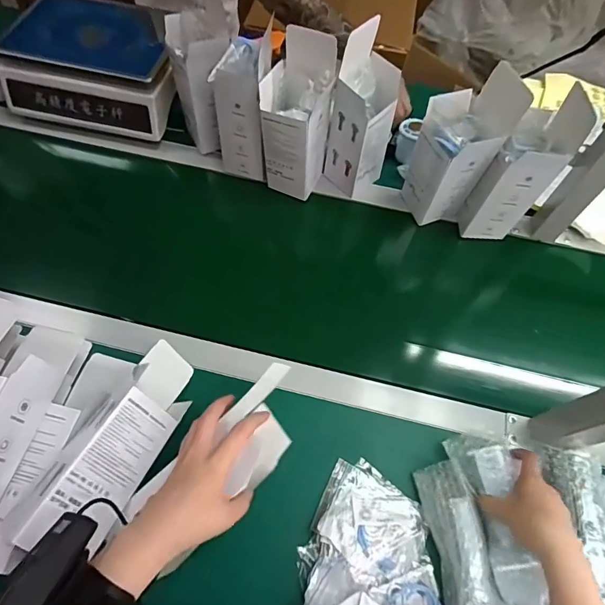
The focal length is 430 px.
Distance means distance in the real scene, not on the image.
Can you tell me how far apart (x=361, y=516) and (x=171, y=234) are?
71.4 centimetres

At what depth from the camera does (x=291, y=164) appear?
0.655m

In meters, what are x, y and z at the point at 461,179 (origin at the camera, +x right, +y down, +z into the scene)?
(0.228, -0.177, 0.610)

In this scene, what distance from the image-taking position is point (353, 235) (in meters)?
0.850

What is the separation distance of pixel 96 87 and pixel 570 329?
1083mm

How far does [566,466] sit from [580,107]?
1.397 ft

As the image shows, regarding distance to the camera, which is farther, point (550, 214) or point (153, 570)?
point (550, 214)

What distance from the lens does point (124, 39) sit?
0.684 metres

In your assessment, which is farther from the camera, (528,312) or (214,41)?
(528,312)

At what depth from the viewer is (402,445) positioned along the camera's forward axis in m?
0.564

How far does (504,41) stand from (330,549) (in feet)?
5.231

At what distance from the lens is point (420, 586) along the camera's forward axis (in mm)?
467

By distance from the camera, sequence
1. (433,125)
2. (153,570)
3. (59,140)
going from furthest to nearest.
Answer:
(59,140) → (433,125) → (153,570)

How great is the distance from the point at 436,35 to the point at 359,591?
163.4 centimetres

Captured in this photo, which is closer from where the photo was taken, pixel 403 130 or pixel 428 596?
pixel 428 596

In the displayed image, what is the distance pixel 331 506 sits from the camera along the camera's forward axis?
0.499m

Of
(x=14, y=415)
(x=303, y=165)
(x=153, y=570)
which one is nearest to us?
(x=153, y=570)

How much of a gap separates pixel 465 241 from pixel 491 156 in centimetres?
16.6

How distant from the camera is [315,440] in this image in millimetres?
573

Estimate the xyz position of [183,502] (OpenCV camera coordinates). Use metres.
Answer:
(-0.100, 0.168, 0.357)

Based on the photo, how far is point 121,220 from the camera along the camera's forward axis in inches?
38.04

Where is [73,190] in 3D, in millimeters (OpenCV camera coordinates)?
(-514, -252, 957)

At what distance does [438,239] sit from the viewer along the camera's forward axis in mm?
755
